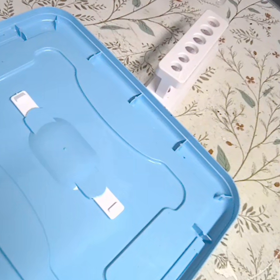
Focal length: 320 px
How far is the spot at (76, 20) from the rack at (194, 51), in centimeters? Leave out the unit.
15.5

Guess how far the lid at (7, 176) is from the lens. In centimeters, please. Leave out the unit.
29.6

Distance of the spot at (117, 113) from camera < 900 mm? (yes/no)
Yes.

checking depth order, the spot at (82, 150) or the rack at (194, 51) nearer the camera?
spot at (82, 150)

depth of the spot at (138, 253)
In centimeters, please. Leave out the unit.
30.0

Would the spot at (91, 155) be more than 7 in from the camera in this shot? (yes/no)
Yes.

